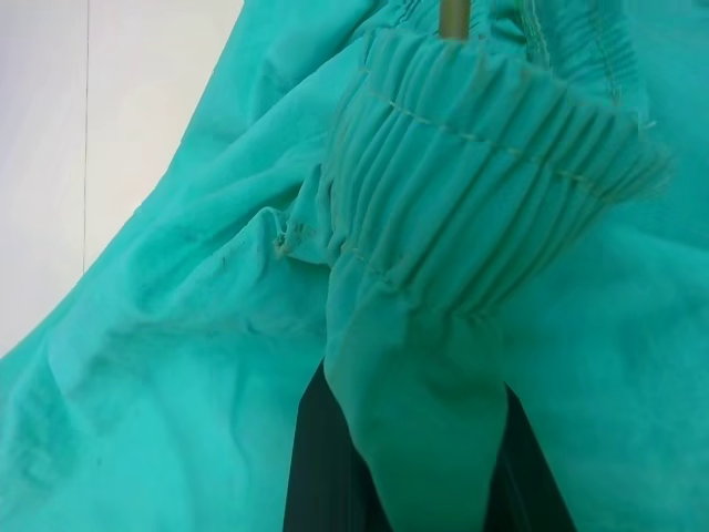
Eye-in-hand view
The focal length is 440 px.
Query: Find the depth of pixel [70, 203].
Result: The depth is 290mm.
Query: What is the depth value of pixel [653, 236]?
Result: Around 87mm.
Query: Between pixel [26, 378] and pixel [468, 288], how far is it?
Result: I'd say 159mm.
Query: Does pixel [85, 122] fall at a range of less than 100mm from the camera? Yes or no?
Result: no
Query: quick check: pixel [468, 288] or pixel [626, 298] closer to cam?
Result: The nearer one is pixel [468, 288].
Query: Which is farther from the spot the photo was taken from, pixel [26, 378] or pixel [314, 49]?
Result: Farther: pixel [26, 378]
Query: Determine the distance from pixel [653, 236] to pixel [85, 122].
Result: roughly 351mm
